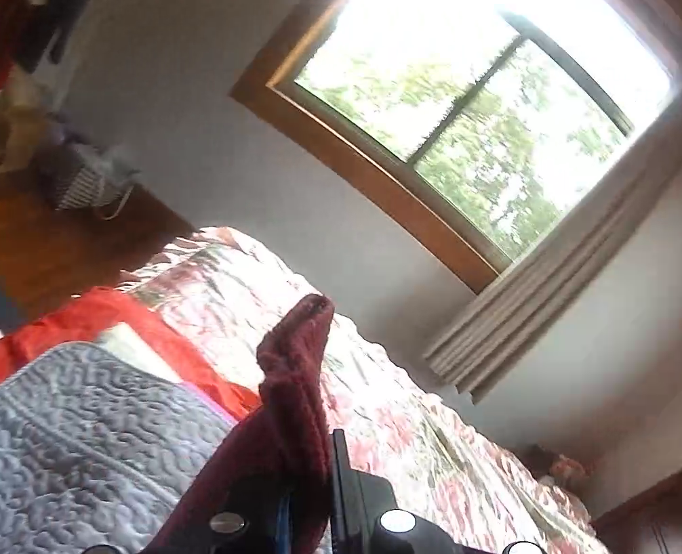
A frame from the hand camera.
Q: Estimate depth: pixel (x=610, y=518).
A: Maybe 137.4 cm.
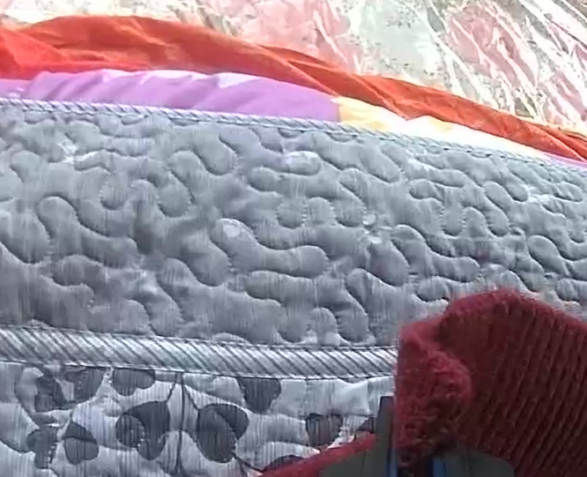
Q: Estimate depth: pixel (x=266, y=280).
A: Maybe 28.8 cm.
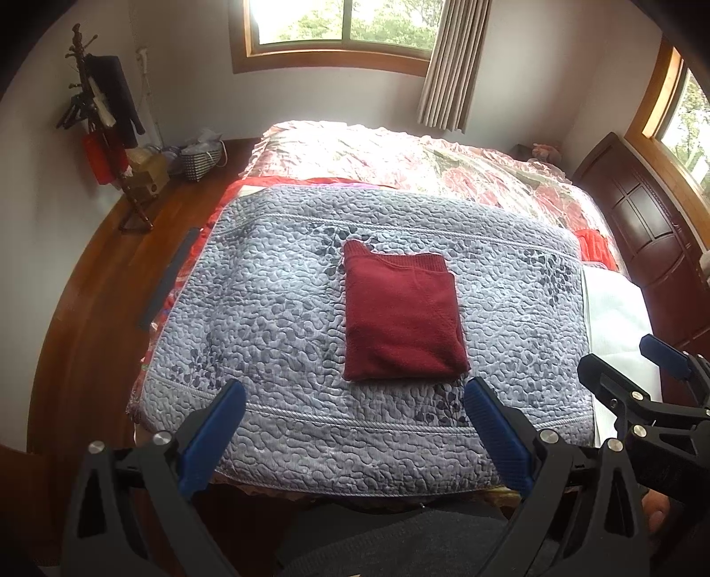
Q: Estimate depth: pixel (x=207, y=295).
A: Maybe 66.6 cm.
